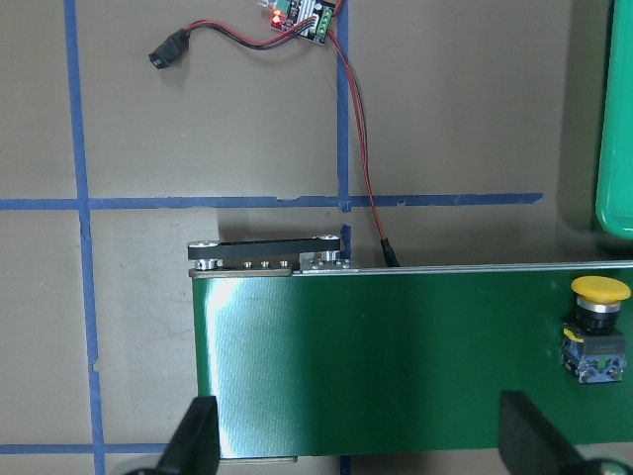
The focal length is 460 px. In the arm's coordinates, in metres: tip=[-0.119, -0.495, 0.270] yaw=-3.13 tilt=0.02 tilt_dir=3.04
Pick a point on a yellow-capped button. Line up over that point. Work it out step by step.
Yellow-capped button: pixel (605, 291)
Where the gripper would land: (330, 284)
Gap right in the image ≈ 0.208 m
Gap up in the image ≈ -0.004 m
Image right, in the arm's axes = (cos(yaw), sin(yaw)) = (cos(-3.13), sin(-3.13)) = (-1.000, -0.012)
Image up, in the arm's axes = (-sin(yaw), cos(yaw)) = (0.012, -1.000)
Move = gap right · image right + gap up · image up = 0.208 · (-1.000, -0.012) + (-0.004) · (0.012, -1.000) = (-0.208, 0.002) m
Target = tip + move = (-0.119, -0.495) + (-0.208, 0.002) = (-0.327, -0.493) m
Length of the move = √((-0.208)² + 0.002²) = 0.208 m
Lined up to begin with (within 0.02 m)? 0.208 ≥ 0.02, so no
